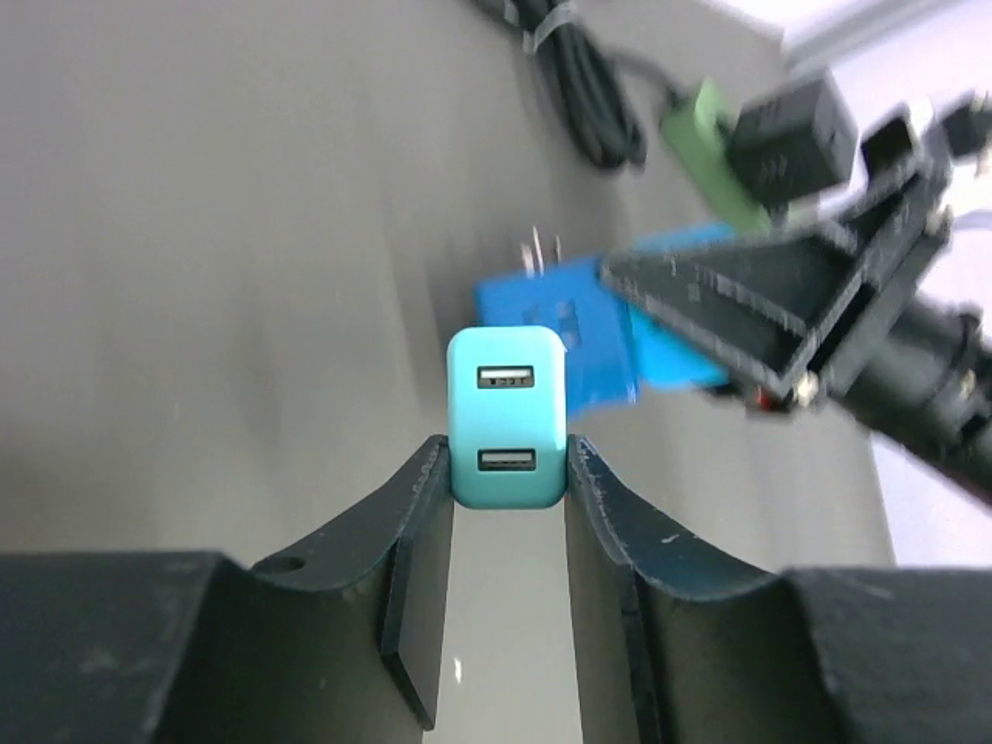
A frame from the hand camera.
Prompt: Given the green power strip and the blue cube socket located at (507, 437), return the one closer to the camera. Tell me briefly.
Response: The blue cube socket is in front.

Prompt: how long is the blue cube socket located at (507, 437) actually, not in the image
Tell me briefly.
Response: It measures roughly 0.038 m.

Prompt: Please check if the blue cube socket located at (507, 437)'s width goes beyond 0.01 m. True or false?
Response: true

